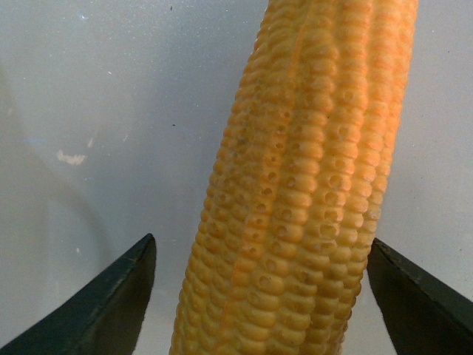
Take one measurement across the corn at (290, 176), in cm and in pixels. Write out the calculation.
Physical size ≈ 4.5 cm
Edges: (216, 157), (381, 200)
Size in pixels = sqrt((381 - 216)^2 + (200 - 157)^2) = 171 px
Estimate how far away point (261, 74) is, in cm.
7.7
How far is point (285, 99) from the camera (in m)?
0.070
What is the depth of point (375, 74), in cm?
6.8
